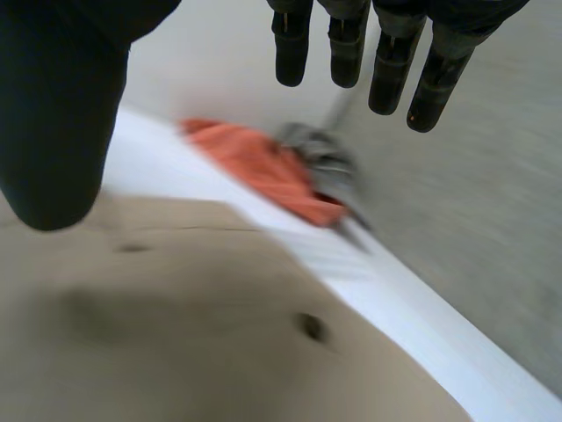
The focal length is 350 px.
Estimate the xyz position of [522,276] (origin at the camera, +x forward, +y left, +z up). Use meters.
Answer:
(0.546, -0.389, -0.109)

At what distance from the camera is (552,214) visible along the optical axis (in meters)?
0.53

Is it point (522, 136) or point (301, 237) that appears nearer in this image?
point (301, 237)

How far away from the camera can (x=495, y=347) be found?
21.15 inches

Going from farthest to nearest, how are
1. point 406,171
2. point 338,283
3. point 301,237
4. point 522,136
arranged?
1. point 406,171
2. point 522,136
3. point 301,237
4. point 338,283

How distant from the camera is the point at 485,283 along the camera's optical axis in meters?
0.58

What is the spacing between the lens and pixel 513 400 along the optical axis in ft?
1.29

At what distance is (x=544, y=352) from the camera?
0.51 m

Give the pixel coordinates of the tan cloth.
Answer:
(175, 324)

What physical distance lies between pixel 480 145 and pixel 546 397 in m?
0.41

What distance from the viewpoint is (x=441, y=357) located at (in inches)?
15.41

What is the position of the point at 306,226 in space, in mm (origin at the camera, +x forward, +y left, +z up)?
(558, -46, -29)

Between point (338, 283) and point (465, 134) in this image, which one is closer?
point (338, 283)

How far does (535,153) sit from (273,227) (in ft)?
1.50

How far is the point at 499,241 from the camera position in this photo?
0.58 metres

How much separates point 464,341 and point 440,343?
8.1 cm

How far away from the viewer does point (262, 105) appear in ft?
2.56

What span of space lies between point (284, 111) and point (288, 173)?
0.25m
